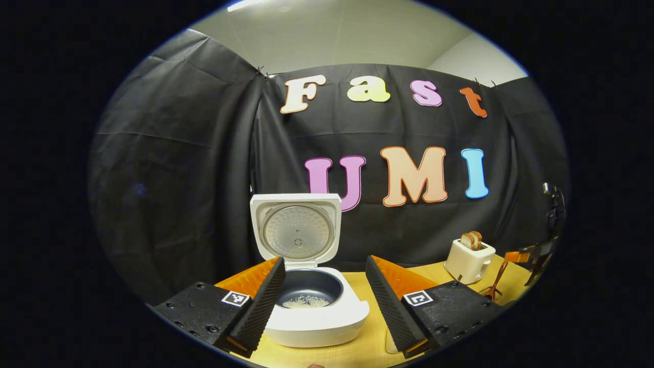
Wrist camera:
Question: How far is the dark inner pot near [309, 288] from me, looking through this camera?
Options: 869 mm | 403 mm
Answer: 403 mm

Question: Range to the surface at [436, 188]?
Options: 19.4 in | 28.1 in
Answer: 28.1 in

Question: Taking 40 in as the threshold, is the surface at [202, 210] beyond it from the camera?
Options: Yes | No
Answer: No

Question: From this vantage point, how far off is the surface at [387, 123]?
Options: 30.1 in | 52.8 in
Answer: 30.1 in

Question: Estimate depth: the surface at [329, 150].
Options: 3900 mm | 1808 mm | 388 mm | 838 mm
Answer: 838 mm

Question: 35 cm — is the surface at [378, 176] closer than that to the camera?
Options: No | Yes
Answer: No

